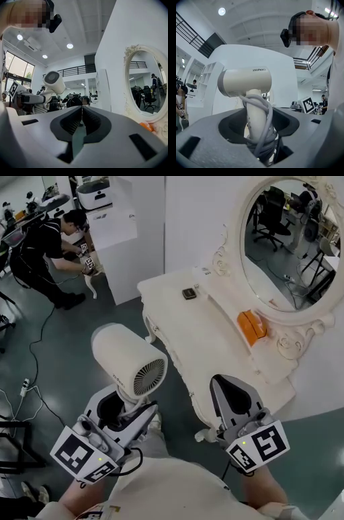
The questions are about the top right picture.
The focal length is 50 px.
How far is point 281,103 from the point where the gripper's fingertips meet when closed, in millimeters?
655

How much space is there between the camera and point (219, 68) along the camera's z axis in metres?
1.042

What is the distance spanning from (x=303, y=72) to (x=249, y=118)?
130.45 inches

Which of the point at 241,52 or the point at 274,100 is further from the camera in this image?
the point at 241,52

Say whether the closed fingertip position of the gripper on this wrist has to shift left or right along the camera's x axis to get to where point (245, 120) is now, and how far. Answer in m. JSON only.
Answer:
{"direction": "left", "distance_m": 0.032}

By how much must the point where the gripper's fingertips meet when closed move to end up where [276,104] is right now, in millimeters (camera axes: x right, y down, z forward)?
(231, 240, 546)

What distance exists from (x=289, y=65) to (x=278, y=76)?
0.311m

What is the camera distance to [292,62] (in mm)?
811

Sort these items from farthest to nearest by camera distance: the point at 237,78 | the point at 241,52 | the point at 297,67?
1. the point at 297,67
2. the point at 241,52
3. the point at 237,78

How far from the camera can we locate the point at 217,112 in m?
0.818

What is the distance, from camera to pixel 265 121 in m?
0.078

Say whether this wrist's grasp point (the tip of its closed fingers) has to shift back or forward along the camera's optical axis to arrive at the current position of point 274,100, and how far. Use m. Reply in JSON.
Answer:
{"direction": "forward", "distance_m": 0.570}

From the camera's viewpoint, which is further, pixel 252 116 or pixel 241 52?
pixel 241 52

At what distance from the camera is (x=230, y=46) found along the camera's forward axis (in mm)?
1571

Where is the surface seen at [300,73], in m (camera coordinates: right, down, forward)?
(2.227, -0.556, 2.232)

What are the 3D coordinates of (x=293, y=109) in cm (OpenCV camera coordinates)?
(13.9, 10.7, 17.0)

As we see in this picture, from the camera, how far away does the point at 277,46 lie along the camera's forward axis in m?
3.767

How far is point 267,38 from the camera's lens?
3.262 metres

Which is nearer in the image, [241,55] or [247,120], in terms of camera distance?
[247,120]

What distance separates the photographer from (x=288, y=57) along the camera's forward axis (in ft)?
2.827

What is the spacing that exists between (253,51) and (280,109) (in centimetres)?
137.8

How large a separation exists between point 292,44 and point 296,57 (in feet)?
3.855

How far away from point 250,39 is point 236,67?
167.69 inches

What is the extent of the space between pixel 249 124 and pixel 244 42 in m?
5.551

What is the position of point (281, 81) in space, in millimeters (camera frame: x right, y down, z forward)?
(335, -33, 748)

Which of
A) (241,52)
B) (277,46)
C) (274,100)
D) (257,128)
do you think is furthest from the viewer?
(277,46)

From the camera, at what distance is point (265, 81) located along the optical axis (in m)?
0.102
